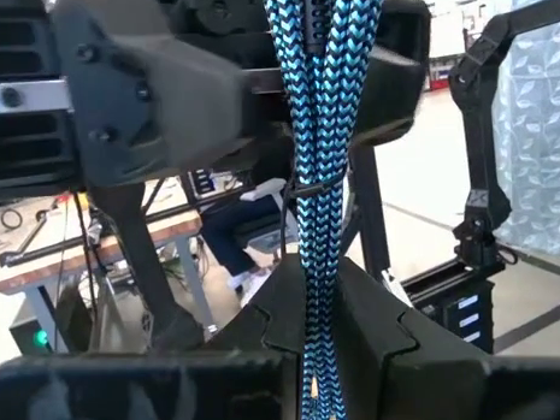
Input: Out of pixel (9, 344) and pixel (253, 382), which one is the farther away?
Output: pixel (9, 344)
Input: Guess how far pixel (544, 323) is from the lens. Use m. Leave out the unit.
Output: 1.9
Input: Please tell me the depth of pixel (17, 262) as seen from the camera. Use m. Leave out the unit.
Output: 1.6
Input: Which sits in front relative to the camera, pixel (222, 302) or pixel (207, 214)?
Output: pixel (207, 214)
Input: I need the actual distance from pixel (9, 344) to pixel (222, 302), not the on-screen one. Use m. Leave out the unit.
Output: 1.6
